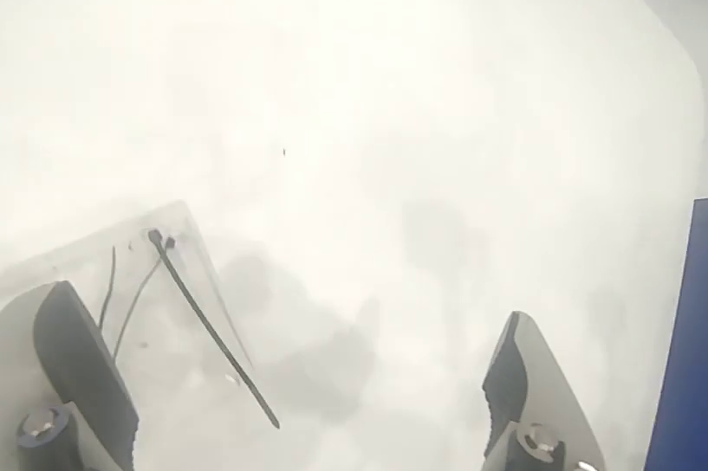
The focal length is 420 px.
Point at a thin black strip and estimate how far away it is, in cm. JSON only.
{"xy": [155, 234], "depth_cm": 18.1}
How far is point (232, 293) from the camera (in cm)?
19.6
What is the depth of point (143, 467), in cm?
18.2
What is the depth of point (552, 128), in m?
0.285
